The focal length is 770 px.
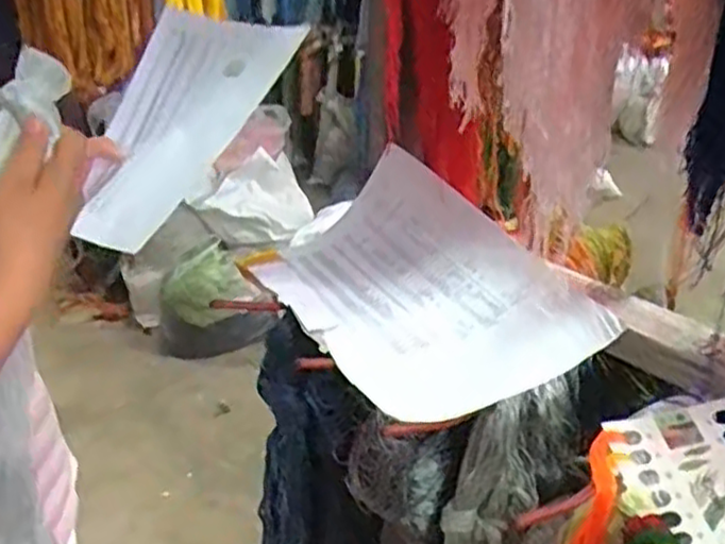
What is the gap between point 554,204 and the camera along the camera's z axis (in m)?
0.553

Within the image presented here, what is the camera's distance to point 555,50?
0.484m

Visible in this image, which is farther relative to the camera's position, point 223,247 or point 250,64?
point 223,247

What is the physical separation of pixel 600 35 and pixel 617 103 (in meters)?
0.049

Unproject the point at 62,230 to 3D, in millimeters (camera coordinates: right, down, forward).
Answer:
(-231, -32, 589)

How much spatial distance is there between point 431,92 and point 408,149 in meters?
0.056

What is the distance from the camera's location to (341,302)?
2.069ft

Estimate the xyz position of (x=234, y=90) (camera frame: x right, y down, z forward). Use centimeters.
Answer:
(-13.4, -19.0, 80.3)

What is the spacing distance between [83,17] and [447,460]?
6.840ft

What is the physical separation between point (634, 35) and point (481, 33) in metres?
0.117

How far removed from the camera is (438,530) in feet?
2.058

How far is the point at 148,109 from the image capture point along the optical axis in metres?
0.798

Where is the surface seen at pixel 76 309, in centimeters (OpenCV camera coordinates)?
(-101.6, 13.4, 271.6)

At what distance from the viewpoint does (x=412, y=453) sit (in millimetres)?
608

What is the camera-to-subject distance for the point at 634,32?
1.584 ft

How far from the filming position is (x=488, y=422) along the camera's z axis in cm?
56.0

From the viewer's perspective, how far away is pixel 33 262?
51.7cm

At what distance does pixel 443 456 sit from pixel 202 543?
144.7 cm

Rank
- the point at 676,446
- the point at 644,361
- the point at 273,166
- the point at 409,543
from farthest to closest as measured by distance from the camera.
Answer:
1. the point at 273,166
2. the point at 409,543
3. the point at 644,361
4. the point at 676,446

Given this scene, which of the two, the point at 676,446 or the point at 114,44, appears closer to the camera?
the point at 676,446

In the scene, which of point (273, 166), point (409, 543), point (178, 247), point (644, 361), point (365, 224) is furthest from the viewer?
point (273, 166)

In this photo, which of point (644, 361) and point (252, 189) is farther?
point (252, 189)

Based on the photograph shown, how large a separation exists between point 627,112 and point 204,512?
68.58 inches
